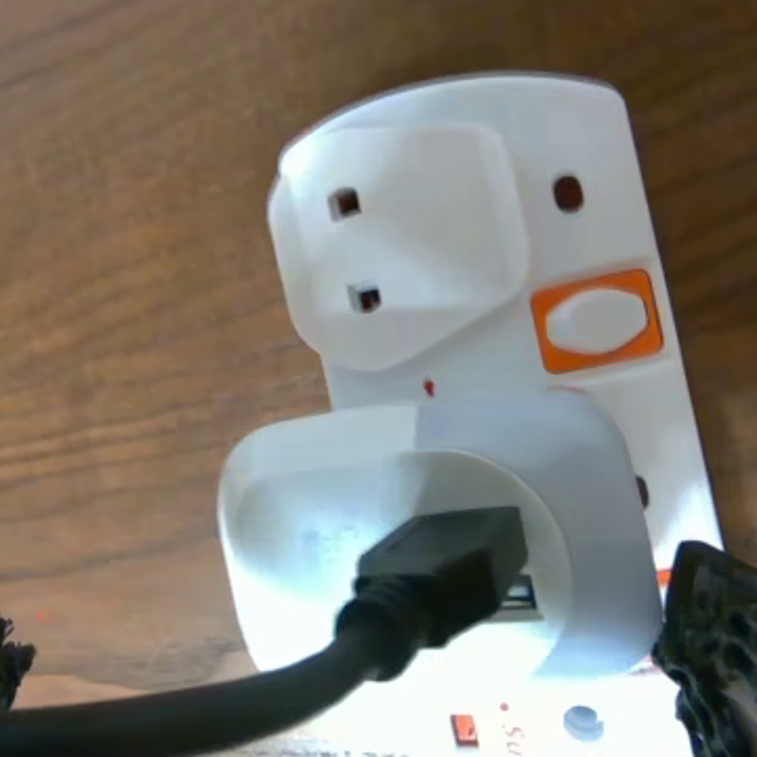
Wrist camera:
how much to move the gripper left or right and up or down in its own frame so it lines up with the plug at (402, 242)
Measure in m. 0.018 to the right, 0.041 up
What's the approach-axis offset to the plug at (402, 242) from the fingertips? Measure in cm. 5.4
